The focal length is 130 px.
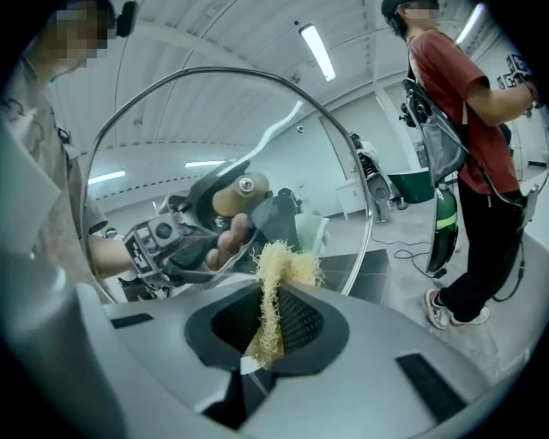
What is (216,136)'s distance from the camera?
2582 millimetres

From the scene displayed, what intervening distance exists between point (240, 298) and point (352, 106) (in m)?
3.91

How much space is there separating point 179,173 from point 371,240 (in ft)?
15.94

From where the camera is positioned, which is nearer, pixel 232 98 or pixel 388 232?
pixel 388 232

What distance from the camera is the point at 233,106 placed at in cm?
189.8

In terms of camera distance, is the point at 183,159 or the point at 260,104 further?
the point at 183,159

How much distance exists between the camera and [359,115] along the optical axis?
223.7 cm

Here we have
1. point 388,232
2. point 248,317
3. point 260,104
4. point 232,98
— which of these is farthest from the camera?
point 260,104

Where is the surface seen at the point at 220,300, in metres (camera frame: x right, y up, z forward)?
(-0.034, -0.053, 0.069)

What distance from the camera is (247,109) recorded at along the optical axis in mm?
2104

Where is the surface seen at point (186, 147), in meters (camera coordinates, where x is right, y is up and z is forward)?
(-1.829, 1.444, 2.222)

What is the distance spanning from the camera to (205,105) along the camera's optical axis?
156.5cm

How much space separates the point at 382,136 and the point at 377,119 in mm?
425

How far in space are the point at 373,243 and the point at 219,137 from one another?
363.5 centimetres

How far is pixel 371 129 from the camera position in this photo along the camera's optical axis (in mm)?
2231

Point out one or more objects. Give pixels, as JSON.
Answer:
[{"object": "yellow scrubber", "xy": [277, 269]}]

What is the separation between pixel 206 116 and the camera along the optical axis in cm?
182.3

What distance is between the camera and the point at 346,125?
2.48m
